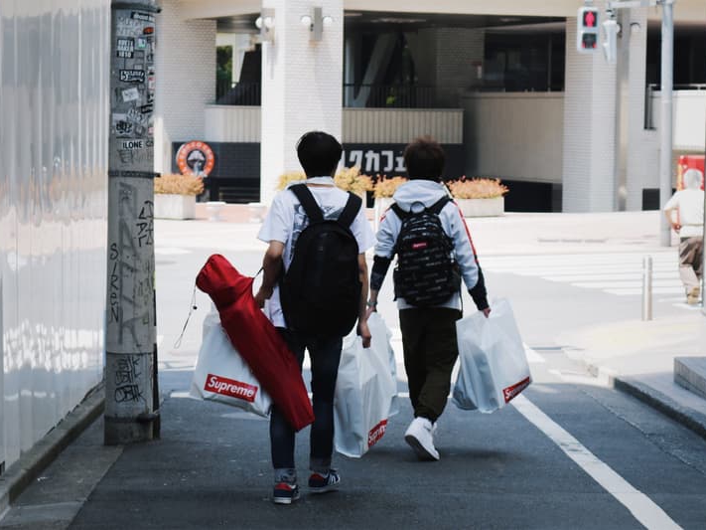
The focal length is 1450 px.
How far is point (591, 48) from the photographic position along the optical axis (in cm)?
2898

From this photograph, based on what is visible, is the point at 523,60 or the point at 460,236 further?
the point at 523,60

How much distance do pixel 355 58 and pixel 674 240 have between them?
25.1m

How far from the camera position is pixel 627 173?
137 feet

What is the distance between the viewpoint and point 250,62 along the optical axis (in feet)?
167

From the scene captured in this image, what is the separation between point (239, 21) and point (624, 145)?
15.3m

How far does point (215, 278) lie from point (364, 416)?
121 cm

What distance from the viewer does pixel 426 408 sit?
327 inches

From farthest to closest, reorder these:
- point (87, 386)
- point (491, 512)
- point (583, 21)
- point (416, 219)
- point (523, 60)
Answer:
point (523, 60), point (583, 21), point (87, 386), point (416, 219), point (491, 512)

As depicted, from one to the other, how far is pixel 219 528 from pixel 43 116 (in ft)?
9.19

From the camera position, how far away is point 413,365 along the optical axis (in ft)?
28.0

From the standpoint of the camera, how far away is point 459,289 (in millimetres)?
8421

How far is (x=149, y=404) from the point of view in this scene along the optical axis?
8.73 meters

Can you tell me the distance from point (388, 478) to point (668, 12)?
23349 mm

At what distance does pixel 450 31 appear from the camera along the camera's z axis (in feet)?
163

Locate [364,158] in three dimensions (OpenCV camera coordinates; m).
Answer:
(0.38, -3.35, 45.78)

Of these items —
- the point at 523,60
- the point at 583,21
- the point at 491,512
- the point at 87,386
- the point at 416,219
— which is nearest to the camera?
the point at 491,512

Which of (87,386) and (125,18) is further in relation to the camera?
(87,386)

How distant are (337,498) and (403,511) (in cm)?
44

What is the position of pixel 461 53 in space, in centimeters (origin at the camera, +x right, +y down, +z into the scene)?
(370, -724, 4968)

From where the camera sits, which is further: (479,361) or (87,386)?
(87,386)

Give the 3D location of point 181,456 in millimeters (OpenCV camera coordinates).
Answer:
(-992, 1107, 8392)

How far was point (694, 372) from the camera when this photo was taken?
1104 centimetres
